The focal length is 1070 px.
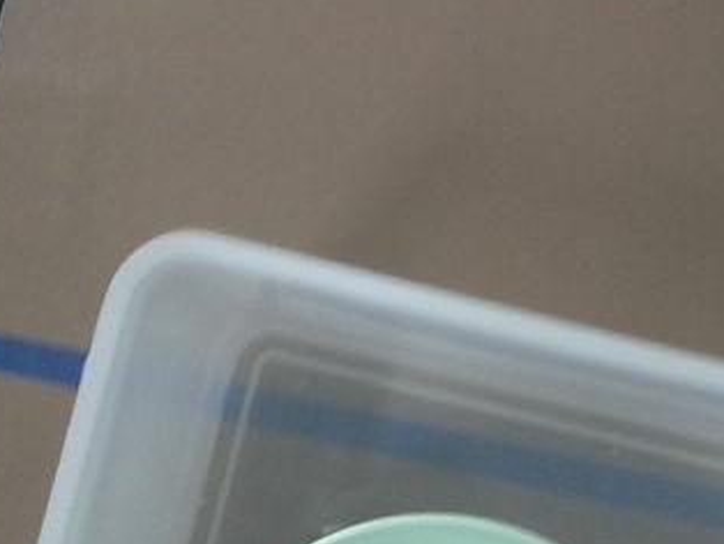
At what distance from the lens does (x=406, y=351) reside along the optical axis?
328 mm

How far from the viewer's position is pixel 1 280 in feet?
1.102

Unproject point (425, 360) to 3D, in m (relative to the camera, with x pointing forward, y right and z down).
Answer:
(0.327, 0.019, 0.027)

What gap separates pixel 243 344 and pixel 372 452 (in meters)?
0.051

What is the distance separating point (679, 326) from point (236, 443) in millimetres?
139

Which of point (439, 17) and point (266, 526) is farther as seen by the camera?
point (439, 17)

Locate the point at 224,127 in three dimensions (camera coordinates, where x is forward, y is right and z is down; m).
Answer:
(0.342, -0.044, -0.046)

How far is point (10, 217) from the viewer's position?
339 mm

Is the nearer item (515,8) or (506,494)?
(506,494)

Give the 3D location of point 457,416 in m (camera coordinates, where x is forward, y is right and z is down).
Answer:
(0.324, 0.029, 0.043)

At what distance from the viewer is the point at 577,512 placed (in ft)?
1.043

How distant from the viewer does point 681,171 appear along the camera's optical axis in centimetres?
33.6

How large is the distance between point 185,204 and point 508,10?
0.398 feet

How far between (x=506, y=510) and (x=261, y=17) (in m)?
0.173

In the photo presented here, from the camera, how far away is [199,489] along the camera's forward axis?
321 mm

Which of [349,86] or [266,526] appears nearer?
[266,526]

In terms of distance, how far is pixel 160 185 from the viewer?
34.0cm

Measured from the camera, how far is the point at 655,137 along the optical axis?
1.108 ft

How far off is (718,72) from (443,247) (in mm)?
105

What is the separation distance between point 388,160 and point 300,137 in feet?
0.095

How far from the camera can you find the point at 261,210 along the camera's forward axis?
33.8cm
